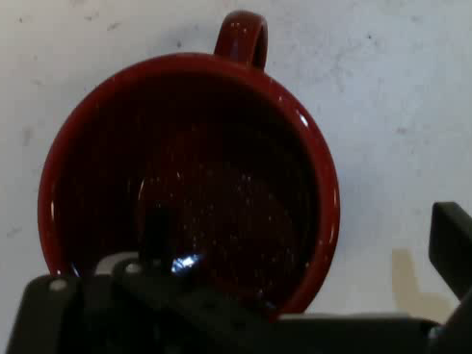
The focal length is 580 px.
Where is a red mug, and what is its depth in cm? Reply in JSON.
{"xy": [195, 133], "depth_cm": 27.4}
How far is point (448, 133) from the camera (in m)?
0.256
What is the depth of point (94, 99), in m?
0.196
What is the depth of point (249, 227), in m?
0.264
